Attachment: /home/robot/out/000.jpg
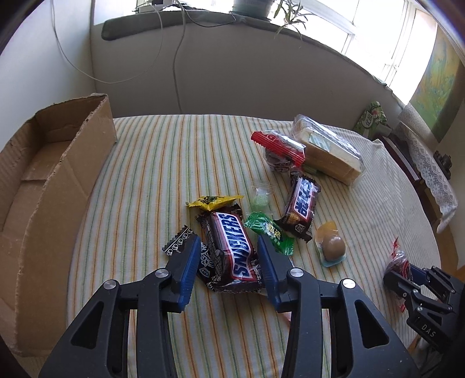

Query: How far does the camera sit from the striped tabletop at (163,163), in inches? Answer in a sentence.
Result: That's 7.1 inches.
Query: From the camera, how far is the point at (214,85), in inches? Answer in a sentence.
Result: The camera is 20.1 inches from the point at (214,85).
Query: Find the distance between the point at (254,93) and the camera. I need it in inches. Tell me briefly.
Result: Somewhere near 22.0 inches.
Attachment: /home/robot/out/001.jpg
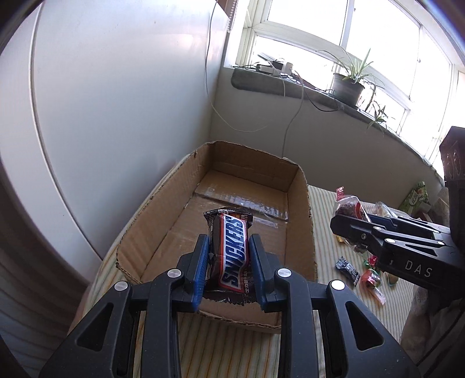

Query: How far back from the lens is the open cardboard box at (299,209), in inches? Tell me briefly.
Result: About 9.4 inches.
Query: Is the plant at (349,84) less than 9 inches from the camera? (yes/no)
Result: No
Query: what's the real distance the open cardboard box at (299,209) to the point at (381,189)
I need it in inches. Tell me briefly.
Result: Around 32.5 inches.
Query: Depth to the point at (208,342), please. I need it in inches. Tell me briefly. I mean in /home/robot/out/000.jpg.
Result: Approximately 3.6 inches.
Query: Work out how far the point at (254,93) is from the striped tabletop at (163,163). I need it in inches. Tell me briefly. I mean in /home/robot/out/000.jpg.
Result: Roughly 20.5 inches in a straight line.
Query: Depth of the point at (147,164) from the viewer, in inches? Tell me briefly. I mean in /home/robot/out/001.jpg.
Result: Roughly 10.9 inches.
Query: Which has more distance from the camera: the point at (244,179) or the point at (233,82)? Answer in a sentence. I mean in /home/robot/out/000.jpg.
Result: It would be the point at (233,82).
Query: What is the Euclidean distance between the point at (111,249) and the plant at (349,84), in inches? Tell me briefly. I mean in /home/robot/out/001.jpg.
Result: 33.2 inches or so.
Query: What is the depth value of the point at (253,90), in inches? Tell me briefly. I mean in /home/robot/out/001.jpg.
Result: Approximately 22.2 inches.
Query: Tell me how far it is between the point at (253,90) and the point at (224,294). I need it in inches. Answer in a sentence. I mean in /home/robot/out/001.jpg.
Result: The distance is about 25.3 inches.
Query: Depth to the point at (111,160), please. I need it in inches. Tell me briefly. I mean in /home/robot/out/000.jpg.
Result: Looks like 6.8 inches.
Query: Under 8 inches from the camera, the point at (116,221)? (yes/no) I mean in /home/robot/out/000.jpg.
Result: Yes
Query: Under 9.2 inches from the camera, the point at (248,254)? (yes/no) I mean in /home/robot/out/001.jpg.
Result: Yes
